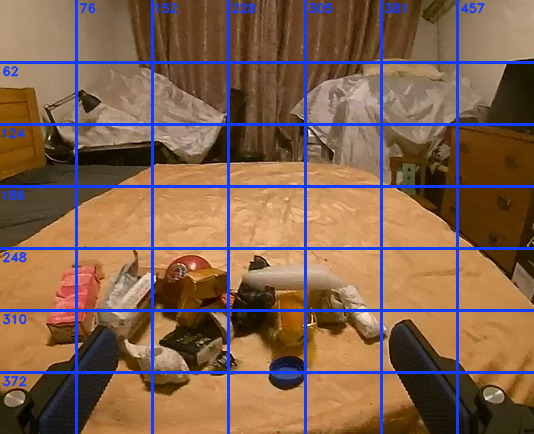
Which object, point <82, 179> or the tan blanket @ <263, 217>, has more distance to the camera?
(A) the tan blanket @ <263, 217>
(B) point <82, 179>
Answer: B
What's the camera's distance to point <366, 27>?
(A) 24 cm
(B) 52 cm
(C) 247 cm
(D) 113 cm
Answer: C
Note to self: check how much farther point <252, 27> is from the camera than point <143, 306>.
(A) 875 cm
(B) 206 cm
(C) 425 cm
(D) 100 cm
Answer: B
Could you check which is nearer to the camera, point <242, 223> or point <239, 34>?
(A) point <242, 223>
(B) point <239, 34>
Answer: A
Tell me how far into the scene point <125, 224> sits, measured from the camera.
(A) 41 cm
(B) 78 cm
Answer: B
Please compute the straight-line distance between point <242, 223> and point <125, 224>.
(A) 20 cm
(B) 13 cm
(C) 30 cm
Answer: C
